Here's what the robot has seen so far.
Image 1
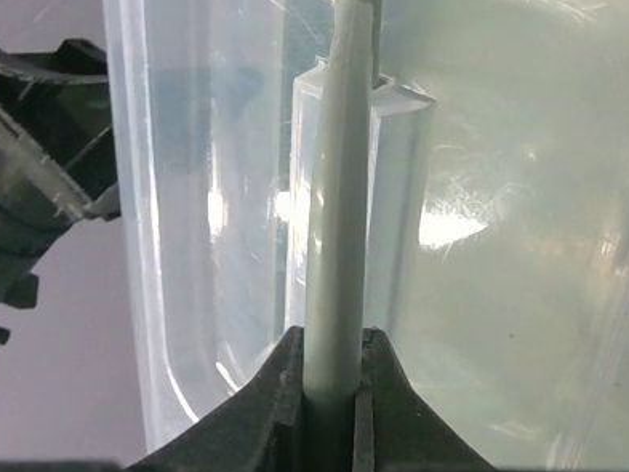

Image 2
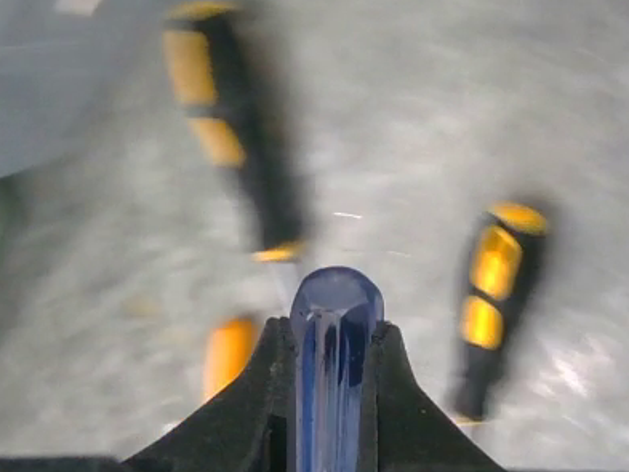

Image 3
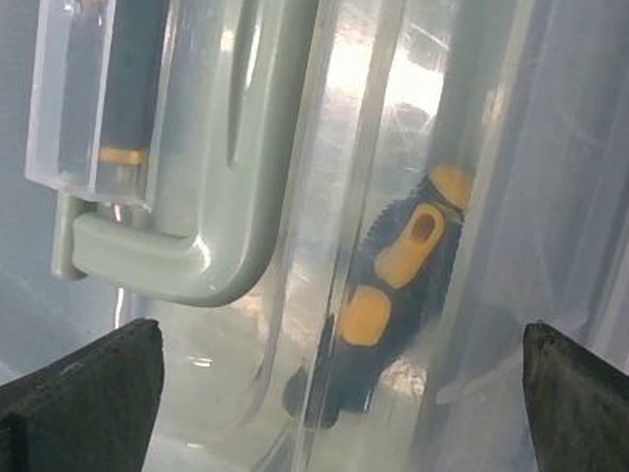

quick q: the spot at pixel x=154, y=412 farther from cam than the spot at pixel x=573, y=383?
Yes
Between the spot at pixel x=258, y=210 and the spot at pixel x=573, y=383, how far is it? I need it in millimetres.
About 67 millimeters
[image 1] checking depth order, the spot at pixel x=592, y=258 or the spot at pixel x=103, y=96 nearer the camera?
The spot at pixel x=592, y=258
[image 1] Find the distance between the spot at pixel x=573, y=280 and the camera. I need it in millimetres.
About 281 millimeters
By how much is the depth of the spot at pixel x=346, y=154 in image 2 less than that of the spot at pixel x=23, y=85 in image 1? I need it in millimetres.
54 millimeters
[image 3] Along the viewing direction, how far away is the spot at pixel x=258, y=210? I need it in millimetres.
About 138 millimeters
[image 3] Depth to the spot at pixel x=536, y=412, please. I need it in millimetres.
About 131 millimeters
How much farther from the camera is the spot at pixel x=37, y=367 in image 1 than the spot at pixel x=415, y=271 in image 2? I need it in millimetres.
464 millimeters
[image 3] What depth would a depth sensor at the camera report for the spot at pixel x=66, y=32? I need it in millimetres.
About 158 millimeters
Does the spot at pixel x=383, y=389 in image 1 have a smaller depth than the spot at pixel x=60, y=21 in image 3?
Yes
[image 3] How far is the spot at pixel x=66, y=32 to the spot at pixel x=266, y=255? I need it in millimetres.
About 69 millimeters
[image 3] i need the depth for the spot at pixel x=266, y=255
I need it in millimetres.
About 142 millimeters
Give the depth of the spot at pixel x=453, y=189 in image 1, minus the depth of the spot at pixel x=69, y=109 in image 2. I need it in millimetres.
-43 millimeters
